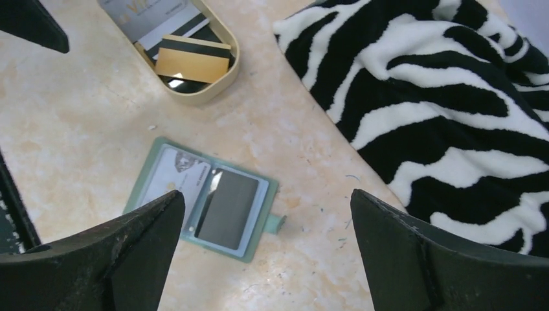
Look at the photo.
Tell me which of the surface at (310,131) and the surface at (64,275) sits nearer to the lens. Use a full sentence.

Comparing the surface at (310,131) with the surface at (64,275), the nearer to the camera is the surface at (64,275).

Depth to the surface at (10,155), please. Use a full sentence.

By my estimate, the surface at (10,155) is 0.326 metres from the camera.

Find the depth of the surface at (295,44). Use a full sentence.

From where the picture was taken, the surface at (295,44) is about 0.356 metres away.

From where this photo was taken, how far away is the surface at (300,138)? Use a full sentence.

In this image, the depth of the surface at (300,138) is roughly 0.362 metres.

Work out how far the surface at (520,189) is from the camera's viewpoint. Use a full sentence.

Relative to the camera, the surface at (520,189) sits at a depth of 0.338 metres.

